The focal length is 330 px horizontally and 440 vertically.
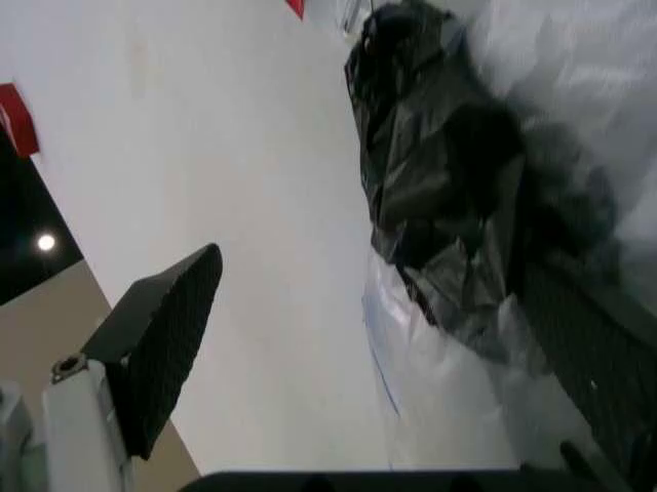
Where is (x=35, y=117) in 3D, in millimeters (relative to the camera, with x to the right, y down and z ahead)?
(-601, -205, 694)

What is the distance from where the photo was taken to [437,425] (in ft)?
0.545

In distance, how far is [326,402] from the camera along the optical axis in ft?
1.032

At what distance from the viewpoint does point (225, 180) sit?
0.313m

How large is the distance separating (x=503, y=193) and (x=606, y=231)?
3.1 centimetres

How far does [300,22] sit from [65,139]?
610mm

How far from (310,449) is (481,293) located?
303 mm

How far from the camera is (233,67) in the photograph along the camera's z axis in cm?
25.8

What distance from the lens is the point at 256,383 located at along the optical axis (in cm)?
40.5

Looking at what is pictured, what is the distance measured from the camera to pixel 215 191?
331mm

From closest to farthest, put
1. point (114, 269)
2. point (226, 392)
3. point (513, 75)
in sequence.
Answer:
point (513, 75)
point (226, 392)
point (114, 269)

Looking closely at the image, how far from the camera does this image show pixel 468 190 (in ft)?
0.348

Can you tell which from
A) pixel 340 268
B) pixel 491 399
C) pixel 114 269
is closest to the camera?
pixel 491 399

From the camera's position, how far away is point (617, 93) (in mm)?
94

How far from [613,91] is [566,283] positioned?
1.73 inches

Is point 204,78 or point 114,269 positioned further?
point 114,269

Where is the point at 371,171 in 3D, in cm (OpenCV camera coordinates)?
(2.2, -2.6, 15.1)

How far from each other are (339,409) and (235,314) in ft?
0.489

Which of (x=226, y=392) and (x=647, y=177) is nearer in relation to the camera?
(x=647, y=177)

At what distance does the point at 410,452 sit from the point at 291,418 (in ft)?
0.663

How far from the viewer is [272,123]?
0.819ft

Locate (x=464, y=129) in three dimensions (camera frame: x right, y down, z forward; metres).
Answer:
(0.045, -0.029, 0.106)

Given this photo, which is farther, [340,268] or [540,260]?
[340,268]
